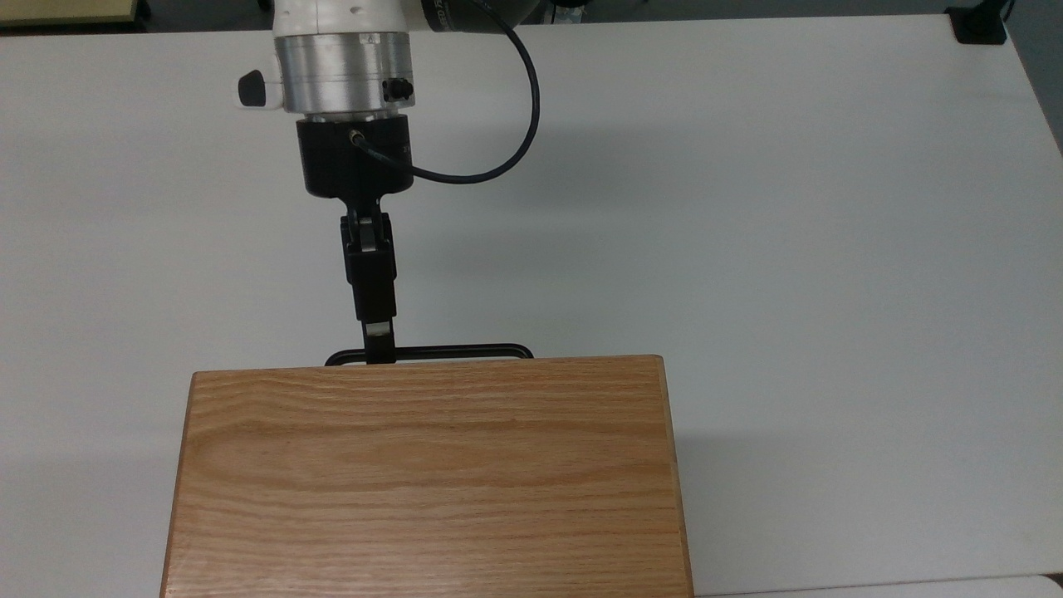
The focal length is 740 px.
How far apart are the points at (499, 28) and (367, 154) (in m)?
0.156
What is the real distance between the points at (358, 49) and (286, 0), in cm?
5.4
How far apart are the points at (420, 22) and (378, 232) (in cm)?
17.2
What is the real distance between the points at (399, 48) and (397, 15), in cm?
2.1
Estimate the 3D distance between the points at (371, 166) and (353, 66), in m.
0.064
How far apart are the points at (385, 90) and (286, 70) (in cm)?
6.5
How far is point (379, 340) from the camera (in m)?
0.531
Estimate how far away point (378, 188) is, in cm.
49.7
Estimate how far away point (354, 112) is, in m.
0.484
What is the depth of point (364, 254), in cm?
47.8
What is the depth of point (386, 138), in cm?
49.3
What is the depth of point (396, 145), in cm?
50.0
